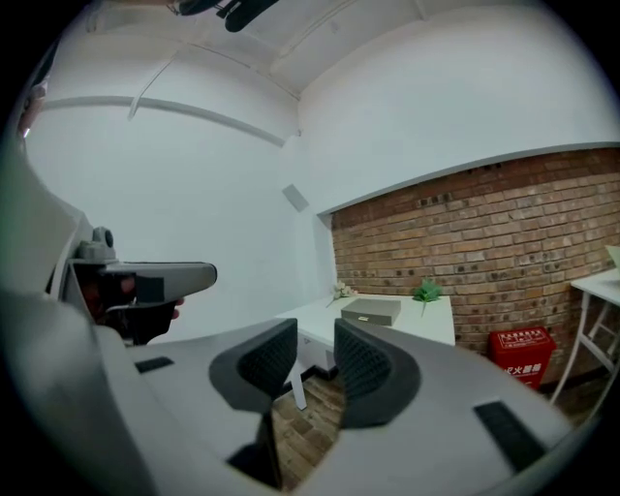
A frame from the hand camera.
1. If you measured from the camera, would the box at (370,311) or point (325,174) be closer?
The box at (370,311), I think.
